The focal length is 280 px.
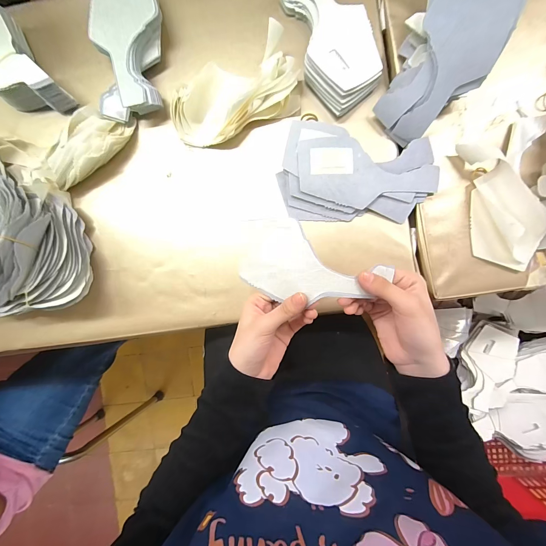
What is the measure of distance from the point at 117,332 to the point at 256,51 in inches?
17.88

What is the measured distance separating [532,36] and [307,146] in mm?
318

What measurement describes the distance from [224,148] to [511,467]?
0.951 metres

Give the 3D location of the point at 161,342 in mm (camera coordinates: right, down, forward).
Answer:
(-475, 298, 1196)

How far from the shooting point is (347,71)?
1.179ft

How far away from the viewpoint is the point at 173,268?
410 mm

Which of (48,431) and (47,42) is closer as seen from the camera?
(47,42)

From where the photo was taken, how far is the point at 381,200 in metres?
0.370

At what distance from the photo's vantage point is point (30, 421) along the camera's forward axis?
0.577m

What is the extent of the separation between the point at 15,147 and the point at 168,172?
22.2 centimetres

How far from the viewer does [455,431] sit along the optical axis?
1.004 ft

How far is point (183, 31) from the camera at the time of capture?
0.403 m

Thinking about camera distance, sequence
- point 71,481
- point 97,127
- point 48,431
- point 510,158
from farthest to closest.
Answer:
1. point 71,481
2. point 48,431
3. point 97,127
4. point 510,158

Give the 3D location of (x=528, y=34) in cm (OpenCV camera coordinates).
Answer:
(32.7, -30.6, 35.9)

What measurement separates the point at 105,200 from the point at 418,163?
441mm

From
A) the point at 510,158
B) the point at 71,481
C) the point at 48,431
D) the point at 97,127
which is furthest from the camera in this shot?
the point at 71,481

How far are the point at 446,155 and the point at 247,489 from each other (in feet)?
1.456

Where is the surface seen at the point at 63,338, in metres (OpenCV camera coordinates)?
(-0.318, 0.099, 0.425)

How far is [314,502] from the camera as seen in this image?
25.2 centimetres

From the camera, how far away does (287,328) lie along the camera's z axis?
1.076 ft

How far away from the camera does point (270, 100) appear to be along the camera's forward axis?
0.370m

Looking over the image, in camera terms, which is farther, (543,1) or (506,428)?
(506,428)

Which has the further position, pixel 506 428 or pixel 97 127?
pixel 506 428
